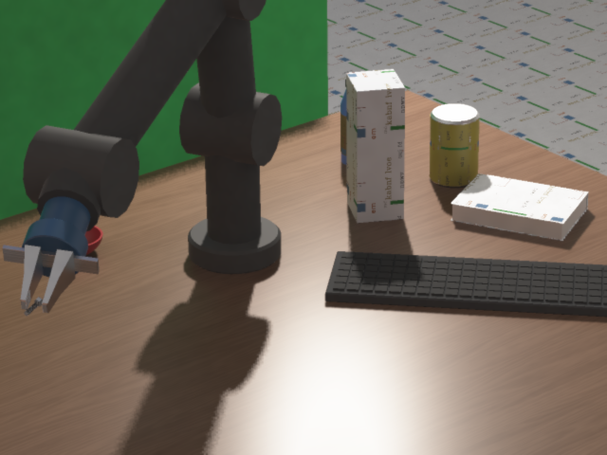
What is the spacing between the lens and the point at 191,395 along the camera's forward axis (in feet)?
8.151

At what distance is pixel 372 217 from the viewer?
2924 mm

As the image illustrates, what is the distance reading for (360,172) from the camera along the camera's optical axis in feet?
9.480

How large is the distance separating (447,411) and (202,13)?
598mm

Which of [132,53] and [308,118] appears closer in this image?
[132,53]

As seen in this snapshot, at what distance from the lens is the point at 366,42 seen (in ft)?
18.379

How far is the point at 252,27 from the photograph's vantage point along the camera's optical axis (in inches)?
135.21

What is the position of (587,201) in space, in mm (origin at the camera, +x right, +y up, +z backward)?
(418, 38, -2951)

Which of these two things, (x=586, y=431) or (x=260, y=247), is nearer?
(x=586, y=431)

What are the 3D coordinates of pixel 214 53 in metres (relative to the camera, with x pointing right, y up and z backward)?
(-0.117, 0.230, -2.653)

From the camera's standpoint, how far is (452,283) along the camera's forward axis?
271.0 centimetres

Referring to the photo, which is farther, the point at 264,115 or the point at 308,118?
the point at 308,118

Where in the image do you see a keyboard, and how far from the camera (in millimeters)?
(469, 283), 2709 millimeters

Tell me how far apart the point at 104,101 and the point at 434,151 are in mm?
687

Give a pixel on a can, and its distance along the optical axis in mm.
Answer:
(453, 145), 2996 mm

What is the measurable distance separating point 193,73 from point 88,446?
1.136 metres

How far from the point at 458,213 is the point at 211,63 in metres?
0.476

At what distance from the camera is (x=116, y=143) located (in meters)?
2.441

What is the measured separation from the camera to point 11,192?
3234mm
